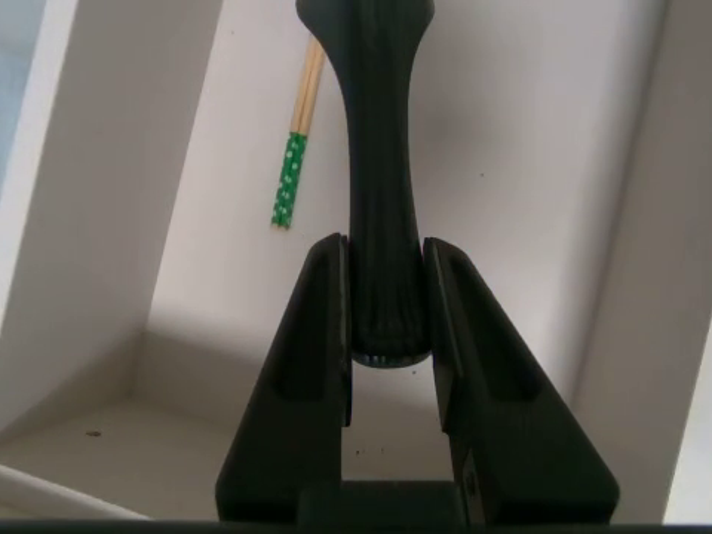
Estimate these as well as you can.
What's the straight distance from the chopsticks located at (297, 149) over to pixel (399, 393)?
20.1 centimetres
What is the distance between the camera and pixel (399, 393)?
36.0 centimetres
What's the as-the-crow-flies distance from pixel (516, 119) to pixel (322, 152)?
14.8 centimetres
what's the real distance pixel (536, 68) to pixel (292, 195)
20.2 centimetres
Please tell me the depth of the chopsticks located at (297, 149) as seen from the camera.
37.6 centimetres
So how far away from us is pixel (292, 195) in this picture?
37.7 centimetres
How far off is pixel (162, 52) from pixel (174, 416)?
26.5 centimetres
camera distance: pixel (322, 152) less than pixel (162, 52)? True or false?
False
